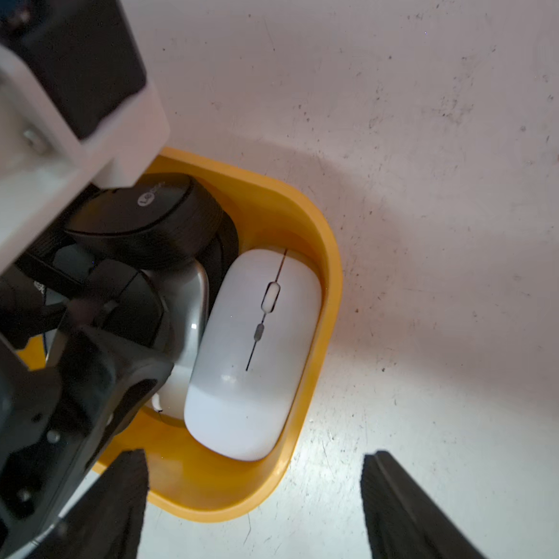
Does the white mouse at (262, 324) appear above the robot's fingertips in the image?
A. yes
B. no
A. yes
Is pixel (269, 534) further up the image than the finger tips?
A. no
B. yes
A. no
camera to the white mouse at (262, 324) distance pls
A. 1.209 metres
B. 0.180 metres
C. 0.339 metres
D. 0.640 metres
B. 0.180 metres
